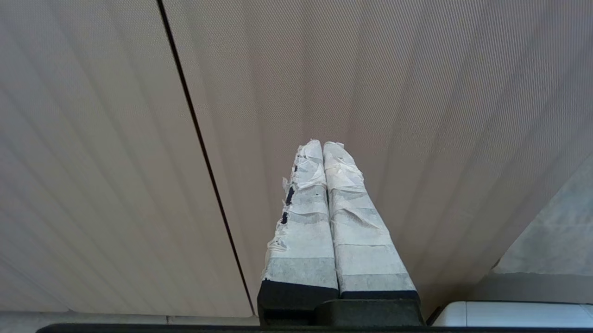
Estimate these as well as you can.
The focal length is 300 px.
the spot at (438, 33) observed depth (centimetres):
21
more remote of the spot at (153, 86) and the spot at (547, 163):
spot at (547, 163)
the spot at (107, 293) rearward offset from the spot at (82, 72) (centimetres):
29
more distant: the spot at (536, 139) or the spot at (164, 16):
spot at (536, 139)
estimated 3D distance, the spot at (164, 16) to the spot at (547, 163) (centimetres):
36
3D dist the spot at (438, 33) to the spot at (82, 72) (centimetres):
26
